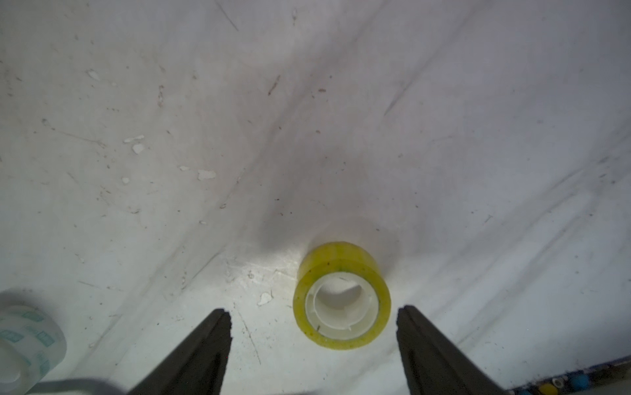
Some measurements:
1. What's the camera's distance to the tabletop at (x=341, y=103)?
4.1 inches
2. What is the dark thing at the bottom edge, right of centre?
It is one of the gripper's fingers.
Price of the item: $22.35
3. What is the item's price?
The item's price is $22.35.
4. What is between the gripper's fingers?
A roll of tape.
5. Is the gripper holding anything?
No, the gripper is open and isn't holding anything.
